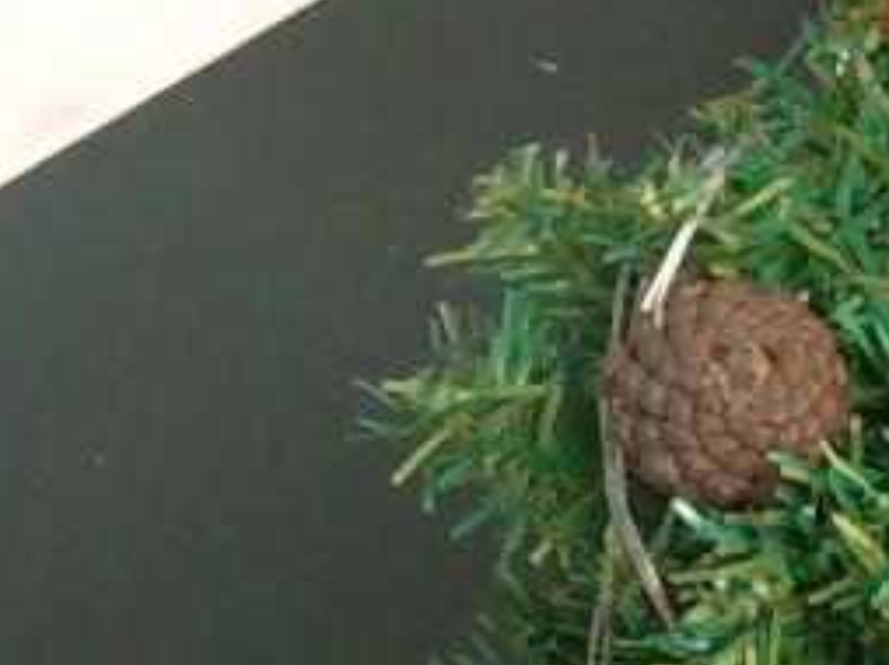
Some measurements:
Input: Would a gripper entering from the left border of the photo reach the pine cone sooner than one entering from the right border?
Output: no
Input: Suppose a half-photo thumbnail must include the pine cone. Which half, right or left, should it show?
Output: right
